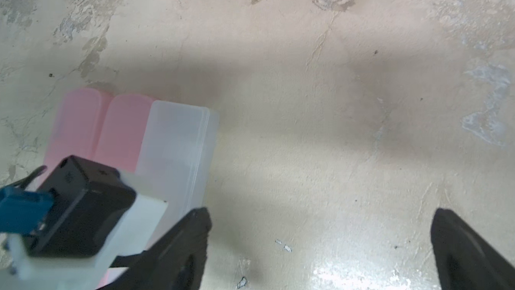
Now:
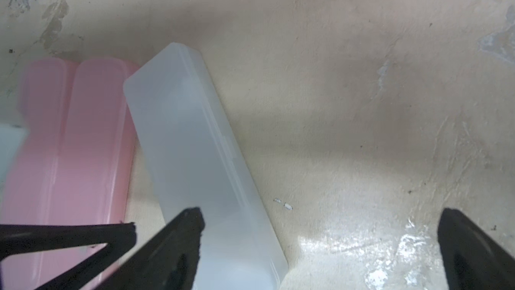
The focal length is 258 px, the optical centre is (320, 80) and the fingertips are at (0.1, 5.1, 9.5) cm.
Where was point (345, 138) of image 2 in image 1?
[342, 191]
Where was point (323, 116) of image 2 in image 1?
[324, 169]
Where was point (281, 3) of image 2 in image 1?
[295, 64]
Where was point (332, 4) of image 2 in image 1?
[339, 70]
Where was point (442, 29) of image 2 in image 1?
[431, 104]
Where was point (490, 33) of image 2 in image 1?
[471, 113]
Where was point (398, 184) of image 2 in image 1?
[386, 239]
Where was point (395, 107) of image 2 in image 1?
[387, 168]
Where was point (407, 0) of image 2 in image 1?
[402, 75]
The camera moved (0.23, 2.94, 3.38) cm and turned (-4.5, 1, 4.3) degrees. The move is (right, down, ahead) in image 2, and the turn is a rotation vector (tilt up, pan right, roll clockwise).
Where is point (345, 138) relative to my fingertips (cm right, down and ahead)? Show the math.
Same point in image 1: (342, 191)
Lens distortion: small, but non-square pixels can throw off triangulation
Depth: about 19.5 cm
Right of the camera: about 1.9 cm
Down from the camera: about 4.1 cm
Offset = (right, down, depth) - fingertips = (1.9, 4.1, 19.5) - (0.1, 5.1, 9.5) = (1.8, -1.0, 10.0) cm
If I closed now, would that point be between the fingertips? no
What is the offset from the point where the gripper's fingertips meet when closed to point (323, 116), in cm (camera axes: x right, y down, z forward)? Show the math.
Same point in image 1: (324, 169)
Lens distortion: small, but non-square pixels can throw off triangulation
Depth: about 20.3 cm
Right of the camera = (x - centre x) * depth / focal length = (323 - 320) * 20.3 / 258 = 0.2 cm
Down from the camera = (y - centre y) * depth / focal length = (116 - 80) * 20.3 / 258 = 2.8 cm
Offset = (right, down, depth) - fingertips = (0.2, 2.8, 20.3) - (0.1, 5.1, 9.5) = (0.1, -2.3, 10.8) cm
If I closed now, would that point be between the fingertips? no
